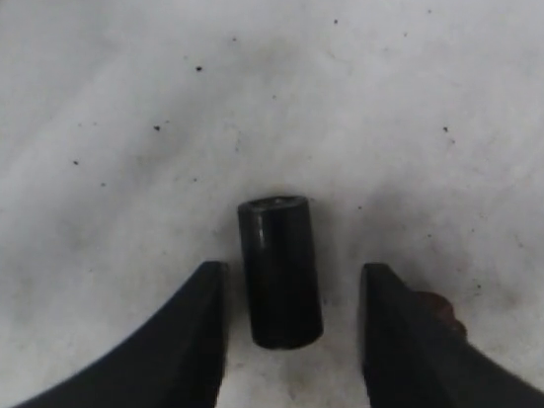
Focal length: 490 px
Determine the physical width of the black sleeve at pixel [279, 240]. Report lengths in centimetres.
roughly 1.8 cm

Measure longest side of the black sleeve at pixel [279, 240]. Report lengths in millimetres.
roughly 38 mm

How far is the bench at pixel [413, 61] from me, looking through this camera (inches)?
roughly 5.4 in

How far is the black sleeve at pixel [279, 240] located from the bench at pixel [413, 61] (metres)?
roughly 0.063 m

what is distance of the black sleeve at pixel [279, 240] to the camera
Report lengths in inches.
roughly 4.7 in

